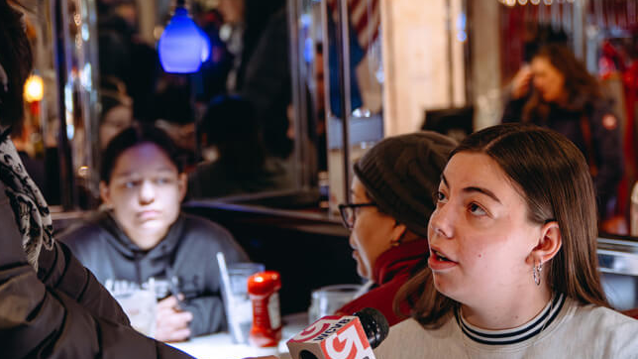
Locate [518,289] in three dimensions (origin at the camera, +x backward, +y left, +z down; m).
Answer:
(-1.77, -0.37, 0.20)

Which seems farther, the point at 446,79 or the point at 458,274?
the point at 446,79

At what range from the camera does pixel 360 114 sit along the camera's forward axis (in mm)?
4494

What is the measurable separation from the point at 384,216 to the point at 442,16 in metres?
7.24

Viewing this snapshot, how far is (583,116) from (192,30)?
3.36 metres

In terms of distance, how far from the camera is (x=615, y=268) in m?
2.96

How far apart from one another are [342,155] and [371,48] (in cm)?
52

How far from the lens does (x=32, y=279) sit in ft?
4.63

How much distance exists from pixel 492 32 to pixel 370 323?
811 centimetres

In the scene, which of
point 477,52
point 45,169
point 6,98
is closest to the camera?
point 6,98

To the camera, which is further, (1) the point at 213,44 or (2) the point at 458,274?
(1) the point at 213,44

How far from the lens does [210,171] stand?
6188 millimetres

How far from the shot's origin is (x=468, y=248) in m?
1.76

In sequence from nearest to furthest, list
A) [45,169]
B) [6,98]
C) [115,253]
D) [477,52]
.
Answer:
[6,98] → [115,253] → [45,169] → [477,52]

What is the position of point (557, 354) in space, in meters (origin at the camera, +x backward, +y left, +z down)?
(-1.72, -0.43, 0.32)

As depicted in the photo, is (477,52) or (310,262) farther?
(477,52)

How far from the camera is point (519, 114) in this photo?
6917mm

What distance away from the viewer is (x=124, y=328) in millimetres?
1551

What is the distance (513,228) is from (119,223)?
2.44 meters

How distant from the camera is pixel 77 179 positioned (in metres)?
5.79

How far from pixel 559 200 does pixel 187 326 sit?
1.94 metres

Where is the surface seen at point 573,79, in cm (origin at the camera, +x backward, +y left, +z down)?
(-672, -178, -70)

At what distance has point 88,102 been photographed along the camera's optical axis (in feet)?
18.9
